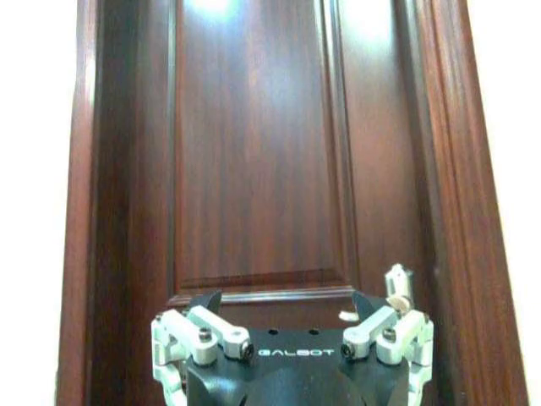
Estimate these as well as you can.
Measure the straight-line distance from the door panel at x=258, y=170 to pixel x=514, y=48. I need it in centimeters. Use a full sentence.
Between the door panel at x=258, y=170 and pixel x=514, y=48, the distance is 44 centimetres.
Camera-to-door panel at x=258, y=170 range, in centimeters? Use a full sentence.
The door panel at x=258, y=170 is at a depth of 60 centimetres.
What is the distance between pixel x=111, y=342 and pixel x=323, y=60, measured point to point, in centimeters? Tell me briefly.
Pixel x=111, y=342 and pixel x=323, y=60 sit about 66 centimetres from each other.
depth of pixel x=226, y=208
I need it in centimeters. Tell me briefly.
In camera coordinates, pixel x=226, y=208 has a depth of 62 centimetres.
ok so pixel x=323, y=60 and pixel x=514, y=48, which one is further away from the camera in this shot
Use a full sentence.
In this photo, of pixel x=323, y=60 and pixel x=514, y=48, the more distant one is pixel x=323, y=60.
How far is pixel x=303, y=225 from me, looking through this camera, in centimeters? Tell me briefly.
Pixel x=303, y=225 appears at a camera distance of 55 centimetres.
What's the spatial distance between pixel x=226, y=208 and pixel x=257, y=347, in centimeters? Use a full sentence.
The segment joining pixel x=226, y=208 and pixel x=257, y=347 has a length of 51 centimetres.
